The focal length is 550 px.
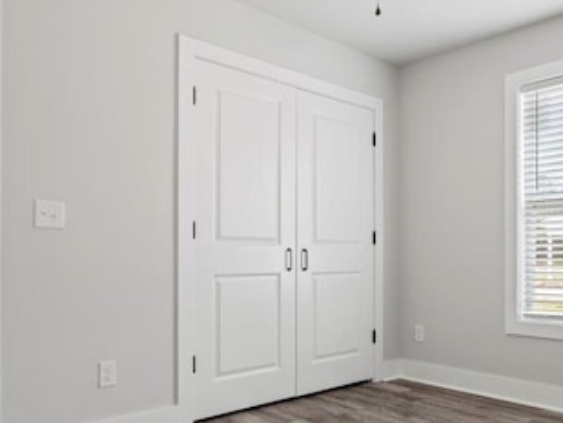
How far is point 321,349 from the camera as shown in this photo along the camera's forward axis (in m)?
3.85

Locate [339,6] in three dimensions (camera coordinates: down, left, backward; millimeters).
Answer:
(-1268, -378, -3516)

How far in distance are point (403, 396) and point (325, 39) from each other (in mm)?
2593

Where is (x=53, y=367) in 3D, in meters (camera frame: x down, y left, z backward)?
(0.75, 1.07, -2.65)

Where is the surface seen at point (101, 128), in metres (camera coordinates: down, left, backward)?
(-0.41, 0.90, -2.90)

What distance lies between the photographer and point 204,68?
132 inches

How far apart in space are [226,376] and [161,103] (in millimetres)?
1641

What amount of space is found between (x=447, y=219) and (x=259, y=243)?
4.87 ft

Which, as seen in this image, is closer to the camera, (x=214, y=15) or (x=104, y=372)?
(x=104, y=372)

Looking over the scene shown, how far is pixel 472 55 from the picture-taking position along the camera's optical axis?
13.1 ft

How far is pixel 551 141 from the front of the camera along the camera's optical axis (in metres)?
3.51

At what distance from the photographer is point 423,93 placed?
4.33 m

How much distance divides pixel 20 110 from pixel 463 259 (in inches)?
115

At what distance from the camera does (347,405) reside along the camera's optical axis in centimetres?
349

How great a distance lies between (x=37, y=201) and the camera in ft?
8.76

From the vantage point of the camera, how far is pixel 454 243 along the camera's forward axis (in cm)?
399

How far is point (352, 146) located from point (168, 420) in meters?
2.32

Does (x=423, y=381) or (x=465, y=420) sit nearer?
(x=465, y=420)

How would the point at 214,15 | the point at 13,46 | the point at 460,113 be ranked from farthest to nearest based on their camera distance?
the point at 460,113
the point at 214,15
the point at 13,46

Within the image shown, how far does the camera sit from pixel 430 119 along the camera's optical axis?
4.25 meters

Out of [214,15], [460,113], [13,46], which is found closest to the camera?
[13,46]

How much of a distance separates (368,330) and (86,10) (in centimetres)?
282

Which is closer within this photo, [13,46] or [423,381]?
[13,46]
